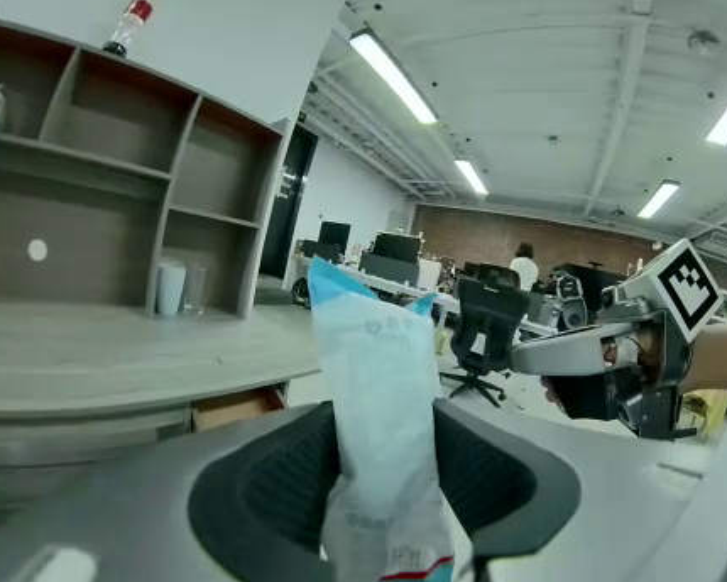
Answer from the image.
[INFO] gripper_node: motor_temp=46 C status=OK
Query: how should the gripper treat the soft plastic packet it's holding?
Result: Squeeze it gently and move slowly so the thin plastic doesn't tear or slip.
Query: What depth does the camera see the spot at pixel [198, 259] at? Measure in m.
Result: 0.70 m
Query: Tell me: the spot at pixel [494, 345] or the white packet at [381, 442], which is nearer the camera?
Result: The white packet at [381, 442]
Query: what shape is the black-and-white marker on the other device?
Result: square
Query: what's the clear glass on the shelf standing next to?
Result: a pale blue-white cup
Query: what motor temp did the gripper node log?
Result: The gripper node logged a motor temp of 46 C.
